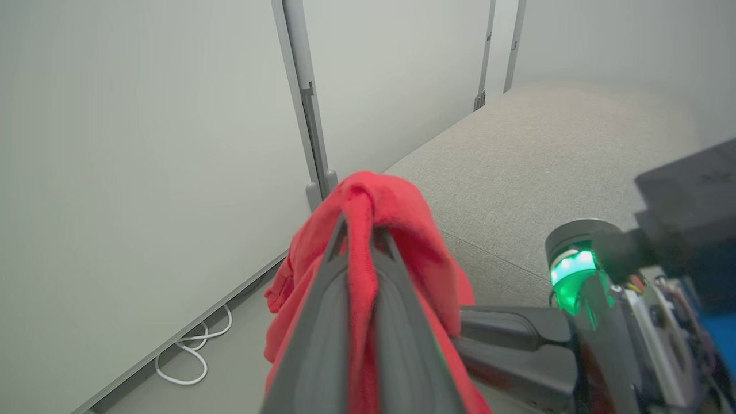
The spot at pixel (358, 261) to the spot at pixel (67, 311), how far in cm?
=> 66.6 cm
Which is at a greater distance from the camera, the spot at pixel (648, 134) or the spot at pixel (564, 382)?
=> The spot at pixel (648, 134)
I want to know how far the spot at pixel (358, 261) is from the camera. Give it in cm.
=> 7.8 cm
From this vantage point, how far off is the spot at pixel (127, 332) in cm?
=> 54.2 cm
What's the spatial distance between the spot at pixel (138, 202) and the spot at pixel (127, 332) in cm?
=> 27.6 cm
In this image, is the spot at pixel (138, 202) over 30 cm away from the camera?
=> Yes
